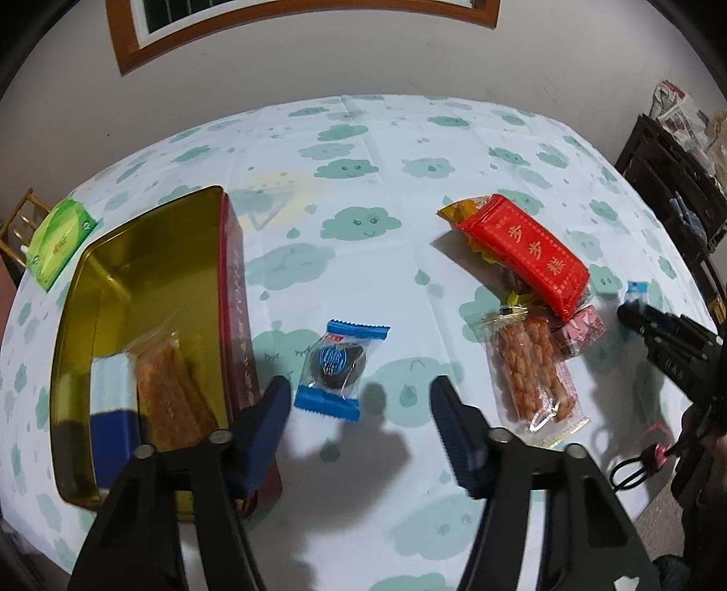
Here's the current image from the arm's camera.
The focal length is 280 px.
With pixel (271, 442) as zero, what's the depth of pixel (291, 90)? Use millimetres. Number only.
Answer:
739
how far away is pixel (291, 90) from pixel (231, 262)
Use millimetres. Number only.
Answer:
1067
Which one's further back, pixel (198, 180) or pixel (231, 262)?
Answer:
pixel (198, 180)
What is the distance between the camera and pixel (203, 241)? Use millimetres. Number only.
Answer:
227
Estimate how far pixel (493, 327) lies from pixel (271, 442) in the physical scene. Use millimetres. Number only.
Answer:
162
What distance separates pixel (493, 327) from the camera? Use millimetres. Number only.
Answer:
184
